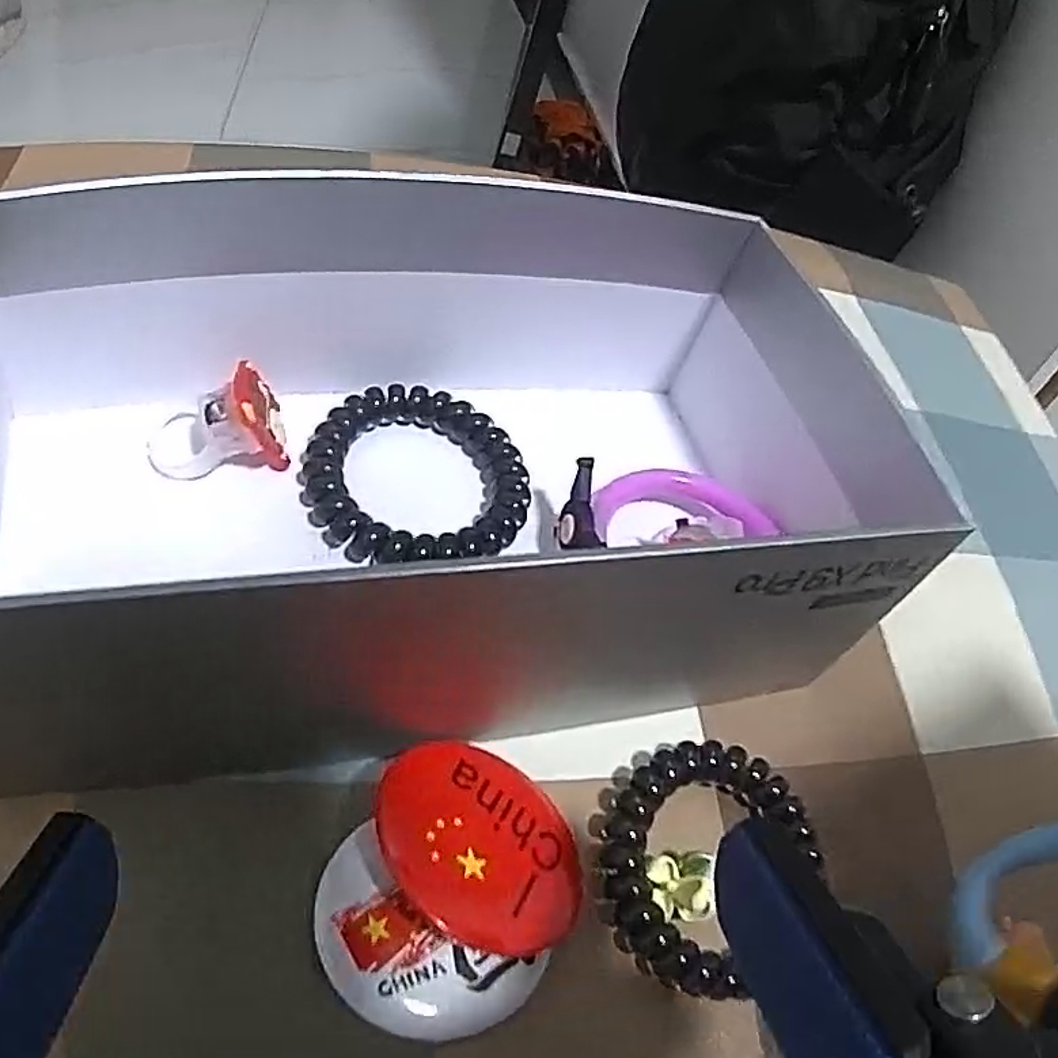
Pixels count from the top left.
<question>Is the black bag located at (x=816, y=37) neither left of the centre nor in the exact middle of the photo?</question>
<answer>yes</answer>
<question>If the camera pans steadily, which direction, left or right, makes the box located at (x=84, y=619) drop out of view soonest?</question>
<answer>right</answer>
